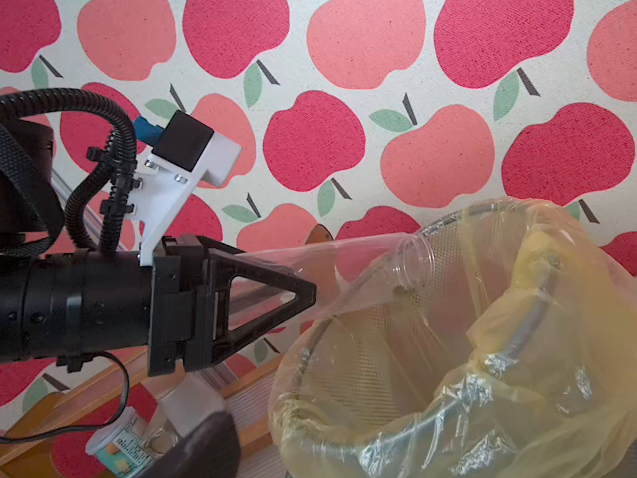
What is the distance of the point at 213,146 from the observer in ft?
0.965

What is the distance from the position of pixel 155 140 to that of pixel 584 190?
54.0 cm

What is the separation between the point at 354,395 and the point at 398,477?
16.3 centimetres

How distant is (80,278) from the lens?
27.4 cm

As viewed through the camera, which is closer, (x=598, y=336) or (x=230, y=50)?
(x=598, y=336)

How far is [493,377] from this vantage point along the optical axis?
20.5cm

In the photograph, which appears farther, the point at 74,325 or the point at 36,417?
the point at 36,417

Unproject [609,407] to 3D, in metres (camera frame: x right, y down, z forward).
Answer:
(0.160, 0.089, 0.208)

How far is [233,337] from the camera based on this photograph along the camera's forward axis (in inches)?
11.16

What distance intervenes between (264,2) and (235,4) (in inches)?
1.91

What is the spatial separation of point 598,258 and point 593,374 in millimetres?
89

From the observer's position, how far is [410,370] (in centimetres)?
43.1

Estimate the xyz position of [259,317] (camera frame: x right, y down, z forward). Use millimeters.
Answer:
(-33, 45, 293)

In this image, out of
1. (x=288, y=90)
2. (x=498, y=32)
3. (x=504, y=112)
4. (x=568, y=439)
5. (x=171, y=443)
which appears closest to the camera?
(x=568, y=439)

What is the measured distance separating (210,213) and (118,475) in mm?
397

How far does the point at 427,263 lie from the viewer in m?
0.421

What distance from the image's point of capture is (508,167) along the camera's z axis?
0.573m

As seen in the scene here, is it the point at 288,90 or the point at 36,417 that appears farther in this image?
the point at 36,417

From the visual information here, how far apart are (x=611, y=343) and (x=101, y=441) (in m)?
0.737

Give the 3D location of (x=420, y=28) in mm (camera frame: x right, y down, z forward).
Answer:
(139, -273, 545)

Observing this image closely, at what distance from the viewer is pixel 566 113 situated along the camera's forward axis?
0.501 m

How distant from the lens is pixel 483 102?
54.8cm

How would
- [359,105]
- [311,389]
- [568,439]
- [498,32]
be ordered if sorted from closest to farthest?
[568,439], [311,389], [498,32], [359,105]
